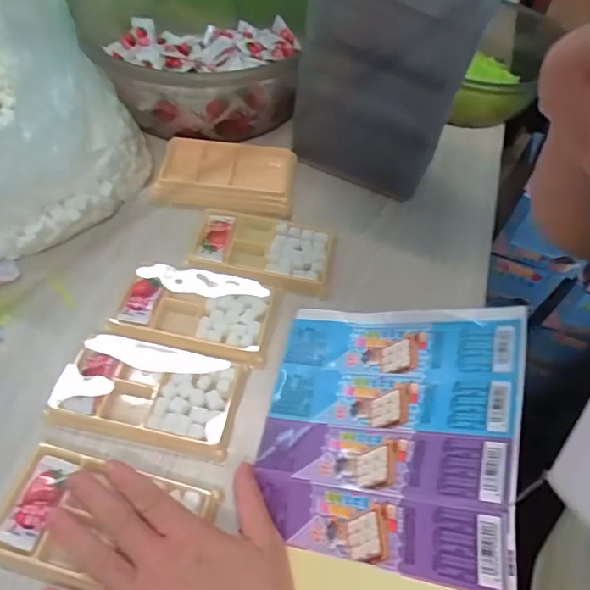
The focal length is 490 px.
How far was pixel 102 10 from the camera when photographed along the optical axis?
632mm

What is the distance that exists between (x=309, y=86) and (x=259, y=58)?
0.17 meters

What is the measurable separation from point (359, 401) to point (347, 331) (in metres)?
0.06

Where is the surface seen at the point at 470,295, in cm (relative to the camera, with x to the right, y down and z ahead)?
(17.5, 0.0, 49.0)

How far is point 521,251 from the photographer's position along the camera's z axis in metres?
0.82

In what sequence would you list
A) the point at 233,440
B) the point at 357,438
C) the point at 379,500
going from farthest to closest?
the point at 233,440 > the point at 357,438 > the point at 379,500

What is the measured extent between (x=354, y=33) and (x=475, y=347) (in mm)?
275

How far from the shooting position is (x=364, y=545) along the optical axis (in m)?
0.29

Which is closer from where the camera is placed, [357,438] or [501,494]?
[501,494]

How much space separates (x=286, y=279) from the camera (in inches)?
17.57

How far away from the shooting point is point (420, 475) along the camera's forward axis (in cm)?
28.7

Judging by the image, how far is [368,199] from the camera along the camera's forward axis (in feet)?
1.77

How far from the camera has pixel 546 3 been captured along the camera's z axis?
2229mm

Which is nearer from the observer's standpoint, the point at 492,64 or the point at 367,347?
the point at 367,347

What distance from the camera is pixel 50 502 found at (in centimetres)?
32.5

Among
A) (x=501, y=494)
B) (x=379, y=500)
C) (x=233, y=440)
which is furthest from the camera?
(x=233, y=440)

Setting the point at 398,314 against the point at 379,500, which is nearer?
the point at 379,500

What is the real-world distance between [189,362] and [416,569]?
0.21 metres

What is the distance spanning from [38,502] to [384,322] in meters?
0.27

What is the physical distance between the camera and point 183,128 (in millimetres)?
540

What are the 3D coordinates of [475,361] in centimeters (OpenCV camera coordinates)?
(11.7, 4.3, 32.0)

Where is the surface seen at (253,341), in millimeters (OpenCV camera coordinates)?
(-35, 38, 408)

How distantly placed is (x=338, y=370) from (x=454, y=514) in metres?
0.13
